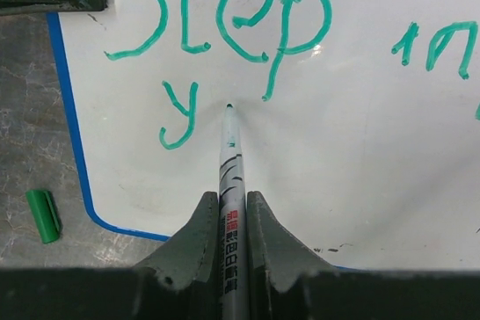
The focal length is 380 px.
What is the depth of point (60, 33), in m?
0.176
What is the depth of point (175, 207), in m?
0.241
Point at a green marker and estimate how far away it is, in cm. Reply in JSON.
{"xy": [229, 163], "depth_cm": 15.1}
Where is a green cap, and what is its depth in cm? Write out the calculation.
Pixel: (44, 214)
Edge pixels: (36, 189), (55, 241)
Apparent size = sqrt((55 - 36)^2 + (241 - 189)^2) = 55 px
Real size: about 4.2 cm
Depth = focal length * real size / apparent size = 380 * 4.2 / 55 = 29.0 cm
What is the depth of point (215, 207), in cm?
11.9
